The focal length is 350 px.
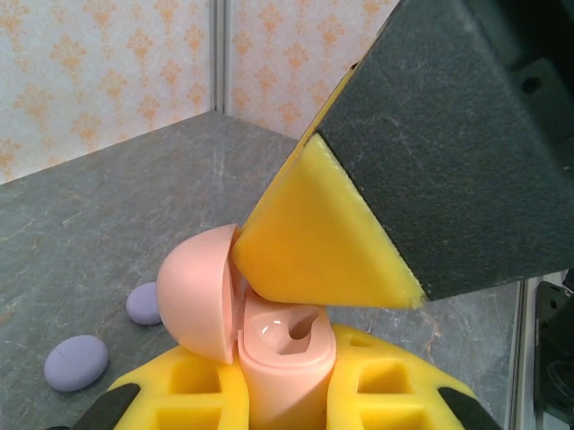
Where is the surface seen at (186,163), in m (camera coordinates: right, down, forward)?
(-0.175, -0.095, 0.638)

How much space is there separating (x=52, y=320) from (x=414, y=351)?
0.375 m

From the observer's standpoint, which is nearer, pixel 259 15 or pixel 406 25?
pixel 406 25

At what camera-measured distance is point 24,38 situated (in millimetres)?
512

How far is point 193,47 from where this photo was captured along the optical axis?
781 mm

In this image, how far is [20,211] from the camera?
48.2cm

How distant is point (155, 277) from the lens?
16.35 inches

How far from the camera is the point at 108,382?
31.0cm

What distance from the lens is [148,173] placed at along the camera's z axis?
599 mm

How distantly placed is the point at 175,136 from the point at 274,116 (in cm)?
24.8

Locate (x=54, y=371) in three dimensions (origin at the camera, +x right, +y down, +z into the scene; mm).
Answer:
(-193, 131, 295)

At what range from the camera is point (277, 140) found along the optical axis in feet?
2.514

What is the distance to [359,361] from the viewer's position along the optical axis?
0.068 metres

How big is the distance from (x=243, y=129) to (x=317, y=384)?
766 mm

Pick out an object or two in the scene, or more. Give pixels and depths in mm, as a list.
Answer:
- open pink charging case [282,358]: 66 mm

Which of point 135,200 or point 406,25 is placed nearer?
point 406,25

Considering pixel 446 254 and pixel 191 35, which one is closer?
pixel 446 254

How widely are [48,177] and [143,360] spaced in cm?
38.5
